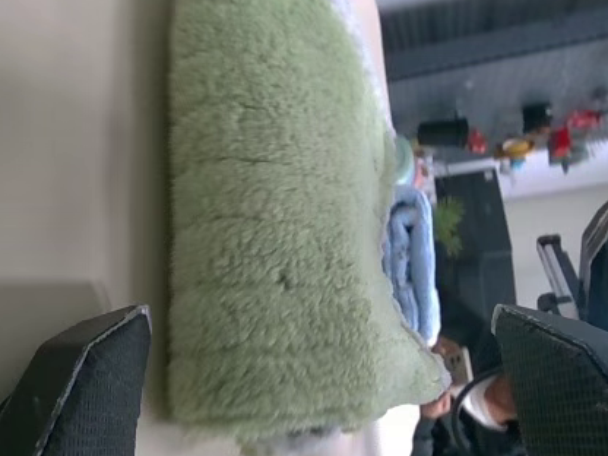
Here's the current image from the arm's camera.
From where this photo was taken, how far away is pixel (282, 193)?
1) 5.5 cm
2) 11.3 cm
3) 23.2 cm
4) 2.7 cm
2)

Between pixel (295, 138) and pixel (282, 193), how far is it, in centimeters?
1.3 cm

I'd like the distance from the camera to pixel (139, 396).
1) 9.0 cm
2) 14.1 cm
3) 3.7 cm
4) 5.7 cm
1)

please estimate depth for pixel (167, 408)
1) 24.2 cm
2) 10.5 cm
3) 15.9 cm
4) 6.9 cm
2)

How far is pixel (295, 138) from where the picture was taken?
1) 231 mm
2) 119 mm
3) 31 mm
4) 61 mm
2)

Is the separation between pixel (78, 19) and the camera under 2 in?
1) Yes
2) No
2)

